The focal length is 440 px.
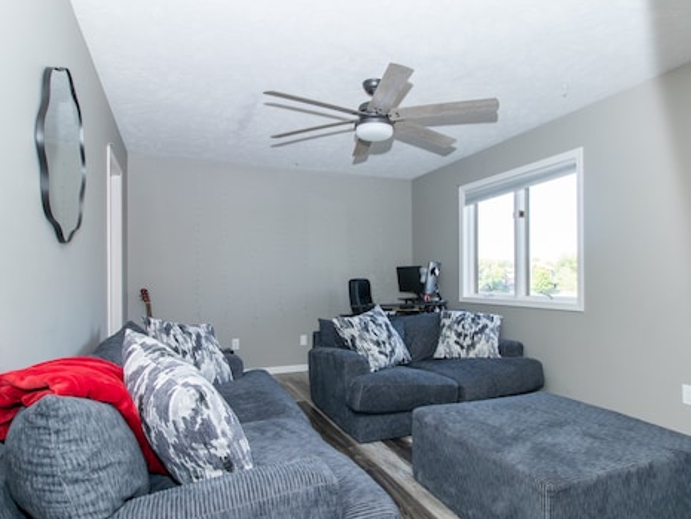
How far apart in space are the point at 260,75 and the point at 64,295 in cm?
176

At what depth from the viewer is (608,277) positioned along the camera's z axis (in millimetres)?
3211

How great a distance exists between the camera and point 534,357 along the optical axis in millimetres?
3807

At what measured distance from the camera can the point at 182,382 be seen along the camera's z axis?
120cm

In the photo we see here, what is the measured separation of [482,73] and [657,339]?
2.08 meters

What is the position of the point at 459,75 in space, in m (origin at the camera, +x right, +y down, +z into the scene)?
(0.73, -1.18, 2.89)

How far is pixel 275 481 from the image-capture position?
108 centimetres

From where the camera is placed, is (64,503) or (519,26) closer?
(64,503)

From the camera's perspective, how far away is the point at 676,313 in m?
2.79

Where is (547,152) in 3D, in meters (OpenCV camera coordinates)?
(1.69, -0.89, 3.74)

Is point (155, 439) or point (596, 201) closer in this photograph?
point (155, 439)

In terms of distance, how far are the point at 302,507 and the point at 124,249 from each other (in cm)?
384

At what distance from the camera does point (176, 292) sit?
472cm

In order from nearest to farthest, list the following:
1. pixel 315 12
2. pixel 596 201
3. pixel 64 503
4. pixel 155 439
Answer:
pixel 64 503 < pixel 155 439 < pixel 315 12 < pixel 596 201

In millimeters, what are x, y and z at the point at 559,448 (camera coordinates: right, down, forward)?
(845, 748, 1719)

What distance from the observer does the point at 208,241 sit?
192 inches

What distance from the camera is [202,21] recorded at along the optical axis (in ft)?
7.56

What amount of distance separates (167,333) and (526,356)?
9.76ft

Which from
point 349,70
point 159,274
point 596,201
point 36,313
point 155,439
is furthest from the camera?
point 159,274

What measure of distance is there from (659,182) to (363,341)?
2.27m

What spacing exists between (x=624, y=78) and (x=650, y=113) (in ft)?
0.95

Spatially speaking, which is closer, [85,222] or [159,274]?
[85,222]

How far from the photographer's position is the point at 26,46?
4.96 ft
